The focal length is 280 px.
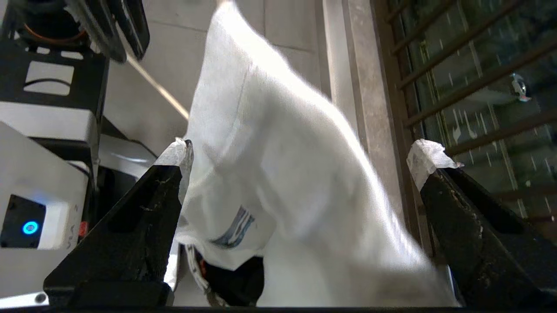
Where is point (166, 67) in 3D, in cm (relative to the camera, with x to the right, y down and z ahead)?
(-41.9, -33.5, 103.2)

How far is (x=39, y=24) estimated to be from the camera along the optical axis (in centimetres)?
43.7

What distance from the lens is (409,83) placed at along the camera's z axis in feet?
2.788

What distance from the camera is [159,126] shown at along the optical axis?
0.954 meters

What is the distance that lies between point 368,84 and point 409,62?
0.138 meters

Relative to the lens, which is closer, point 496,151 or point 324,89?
point 496,151

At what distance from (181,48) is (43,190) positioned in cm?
89.9

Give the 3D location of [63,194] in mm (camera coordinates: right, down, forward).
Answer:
(-277, 47, 355)

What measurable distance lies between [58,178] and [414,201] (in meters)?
0.785

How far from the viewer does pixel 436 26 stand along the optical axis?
30.56 inches

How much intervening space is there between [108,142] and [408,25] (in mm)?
922

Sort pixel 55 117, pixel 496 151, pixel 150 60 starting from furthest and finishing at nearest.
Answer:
pixel 150 60
pixel 496 151
pixel 55 117

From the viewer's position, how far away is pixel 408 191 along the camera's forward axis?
80.1cm

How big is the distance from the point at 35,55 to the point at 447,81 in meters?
0.888

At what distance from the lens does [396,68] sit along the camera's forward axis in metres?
0.905

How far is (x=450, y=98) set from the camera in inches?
27.45

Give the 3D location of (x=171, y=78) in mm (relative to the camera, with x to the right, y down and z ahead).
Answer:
(-399, -293, 1026)

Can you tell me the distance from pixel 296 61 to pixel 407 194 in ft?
2.429

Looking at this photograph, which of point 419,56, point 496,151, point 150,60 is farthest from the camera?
point 150,60

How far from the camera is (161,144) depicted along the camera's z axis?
93.9cm

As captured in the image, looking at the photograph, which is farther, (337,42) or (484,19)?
(337,42)

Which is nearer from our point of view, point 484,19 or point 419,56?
point 484,19

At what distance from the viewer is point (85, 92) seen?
45.4 centimetres
